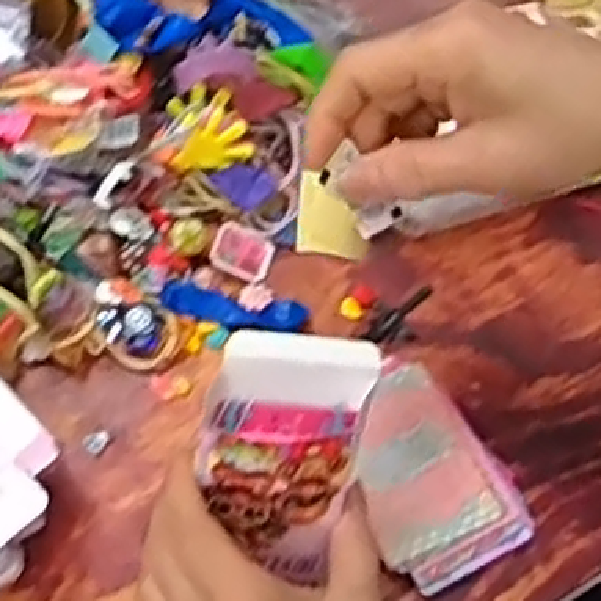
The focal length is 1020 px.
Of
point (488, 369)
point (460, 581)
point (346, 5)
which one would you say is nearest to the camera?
point (460, 581)

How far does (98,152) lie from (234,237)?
89mm

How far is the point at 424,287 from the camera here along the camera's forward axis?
1.857 ft

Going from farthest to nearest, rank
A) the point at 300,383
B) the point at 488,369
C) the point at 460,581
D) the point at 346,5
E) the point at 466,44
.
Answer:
the point at 346,5 > the point at 488,369 > the point at 460,581 > the point at 300,383 > the point at 466,44

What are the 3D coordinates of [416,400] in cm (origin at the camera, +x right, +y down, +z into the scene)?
(5.9, 5.1, 52.2)

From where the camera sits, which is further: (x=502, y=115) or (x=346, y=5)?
(x=346, y=5)

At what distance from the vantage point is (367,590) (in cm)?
41.1

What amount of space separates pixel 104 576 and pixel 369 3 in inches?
15.04

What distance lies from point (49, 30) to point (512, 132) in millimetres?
325

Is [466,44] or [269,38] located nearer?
[466,44]

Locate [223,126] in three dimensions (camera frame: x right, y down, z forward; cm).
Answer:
(-4.3, -9.6, 56.2)

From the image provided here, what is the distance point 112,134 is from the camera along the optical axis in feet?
1.83

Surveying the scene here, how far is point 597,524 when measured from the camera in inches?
20.17

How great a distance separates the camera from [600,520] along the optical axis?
51.4 cm

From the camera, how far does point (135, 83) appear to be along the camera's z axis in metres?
0.57

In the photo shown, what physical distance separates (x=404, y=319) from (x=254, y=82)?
0.16 m

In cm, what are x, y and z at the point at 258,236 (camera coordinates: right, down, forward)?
(-2.4, -3.6, 57.3)

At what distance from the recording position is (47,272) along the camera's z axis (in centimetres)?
53.4

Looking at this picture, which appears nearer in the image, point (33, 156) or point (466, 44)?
point (466, 44)

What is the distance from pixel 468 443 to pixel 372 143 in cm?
18.9

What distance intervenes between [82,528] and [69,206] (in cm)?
17.1

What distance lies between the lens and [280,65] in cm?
56.8

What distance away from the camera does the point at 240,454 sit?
1.324 feet
